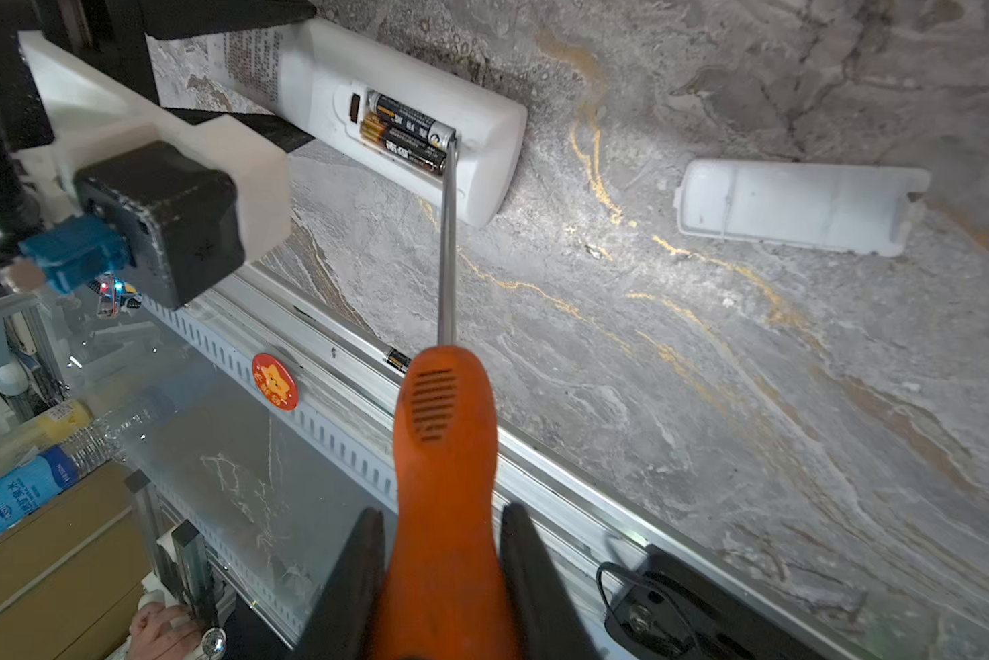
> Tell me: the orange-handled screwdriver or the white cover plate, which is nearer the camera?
orange-handled screwdriver
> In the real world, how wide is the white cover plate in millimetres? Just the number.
25
